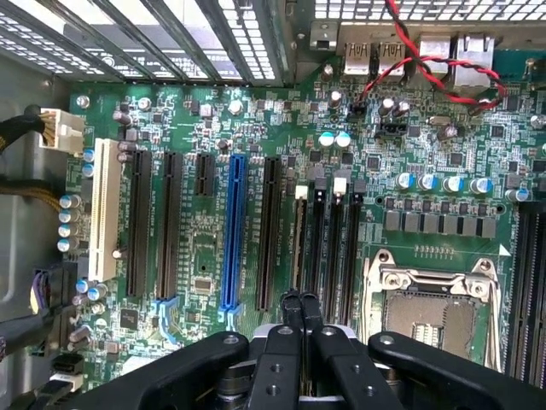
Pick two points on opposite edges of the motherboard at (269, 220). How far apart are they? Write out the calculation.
Real size ≈ 26.9 cm
Opposite edges: (64, 230), (516, 210)
Apparent size = √((516 − 64)² + (230 − 210)²) = 452 px
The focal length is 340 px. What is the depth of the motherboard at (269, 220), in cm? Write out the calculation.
Distance from the camera = focal length × real size / apparent size = 340 × 26.9 / 452 = 20.2 cm
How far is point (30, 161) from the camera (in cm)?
20.0
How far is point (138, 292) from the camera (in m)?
0.206
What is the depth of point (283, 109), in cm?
20.0
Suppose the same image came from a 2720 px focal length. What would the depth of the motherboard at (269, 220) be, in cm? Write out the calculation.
Distance from the camera = focal length × real size / apparent size = 2720 × 26.9 / 452 = 161.9 cm
